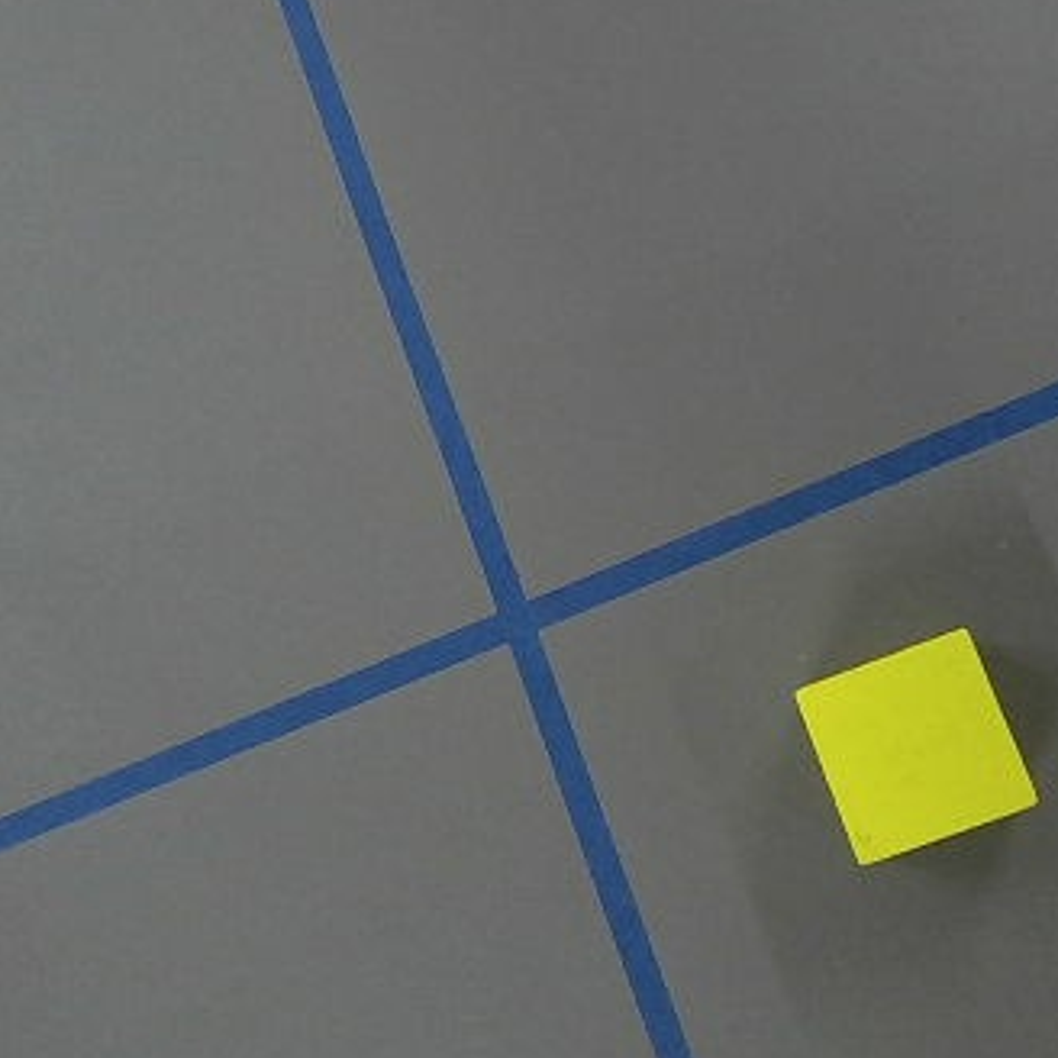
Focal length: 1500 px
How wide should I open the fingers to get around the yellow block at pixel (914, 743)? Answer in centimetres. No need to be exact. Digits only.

5

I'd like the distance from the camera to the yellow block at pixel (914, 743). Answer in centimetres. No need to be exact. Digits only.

40

